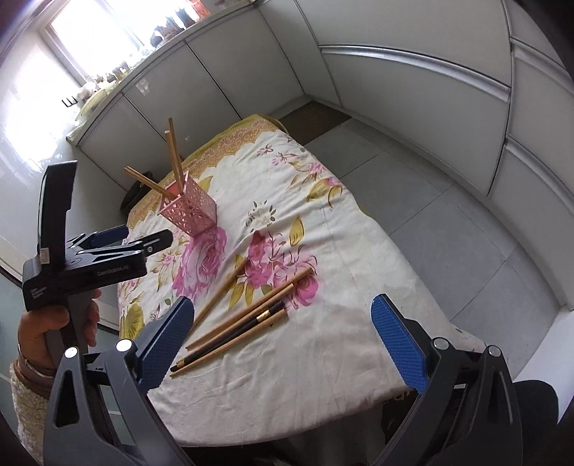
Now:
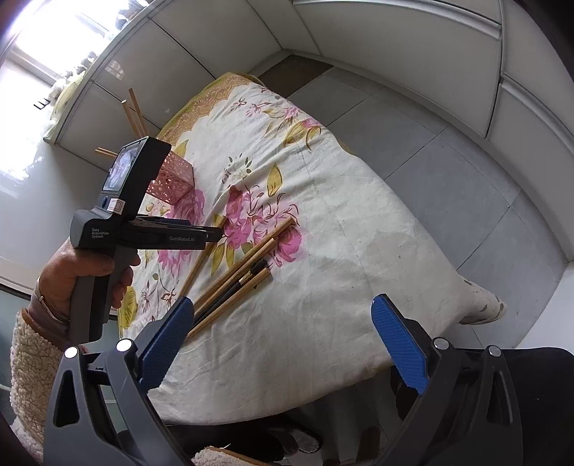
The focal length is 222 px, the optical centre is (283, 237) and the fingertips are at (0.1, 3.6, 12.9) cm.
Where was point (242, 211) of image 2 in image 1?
[264, 255]
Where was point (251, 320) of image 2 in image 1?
[265, 353]
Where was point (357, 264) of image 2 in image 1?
[364, 311]
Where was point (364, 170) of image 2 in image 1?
[377, 231]
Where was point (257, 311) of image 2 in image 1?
[271, 346]
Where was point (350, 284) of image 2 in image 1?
[358, 328]
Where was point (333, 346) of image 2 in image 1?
[338, 380]
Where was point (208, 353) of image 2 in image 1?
[217, 380]
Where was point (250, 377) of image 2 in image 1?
[257, 404]
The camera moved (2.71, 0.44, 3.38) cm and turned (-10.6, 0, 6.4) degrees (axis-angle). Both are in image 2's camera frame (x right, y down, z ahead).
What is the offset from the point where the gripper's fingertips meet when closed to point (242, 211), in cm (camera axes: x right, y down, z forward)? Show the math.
In image 1: (264, 255)
Lens distortion: small
Corrected for the turn = (264, 255) rotated by (10.6, 0, -6.4) degrees = (264, 216)
Disparity in x = 264 - 242 = 22 px
Pixels from centre = 264 - 283 = -19 px
Depth = (focal length * move right - pixels from centre * move ahead) / disparity = (222 * 2.71 - (-19) * 3.38) / 22 = (601.62 - (-64.22)) / 22 = 665.84 / 22 = 30.3 cm
Right of the camera = (x - centre x) * depth / focal length = (242 - 283) * 30.3 / 222 = -5.6 cm
Down from the camera = (y - centre y) * depth / focal length = (211 - 237) * 30.3 / 222 = -3.5 cm
From the fingertips = (right, down, depth) - fingertips = (-5.6, -3.5, 30.3) - (0.1, 3.6, 12.9) = (-5.7, -7.1, 17.4) cm
Between the fingers? no
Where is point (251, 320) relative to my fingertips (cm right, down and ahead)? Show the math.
In image 1: (265, 353)
Lens distortion: large, but it has little effect on this depth
Corrected for the turn = (265, 353) rotated by (10.6, 0, -6.4) degrees = (276, 306)
Disparity in x = 276 - 251 = 25 px
Pixels from centre = 276 - 283 = -7 px
Depth = (focal length * move right - pixels from centre * move ahead) / disparity = (222 * 2.71 - (-7) * 3.38) / 25 = (601.62 - (-23.66)) / 25 = 625.28 / 25 = 25.0 cm
Right of the camera ≈ -3.8 cm
Down from the camera ≈ 10.0 cm
From the fingertips = (right, down, depth) - fingertips = (-3.8, 10.0, 25.0) - (0.1, 3.6, 12.9) = (-3.9, 6.4, 12.1) cm
Between the fingers? no
